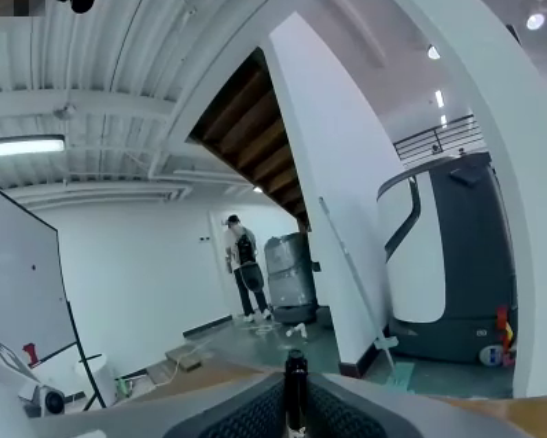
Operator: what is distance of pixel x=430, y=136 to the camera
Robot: 452cm
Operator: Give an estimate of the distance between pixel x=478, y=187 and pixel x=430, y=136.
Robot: 537cm
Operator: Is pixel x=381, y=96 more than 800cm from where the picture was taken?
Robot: No
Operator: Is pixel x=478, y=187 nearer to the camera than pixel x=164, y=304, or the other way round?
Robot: Pixel x=478, y=187
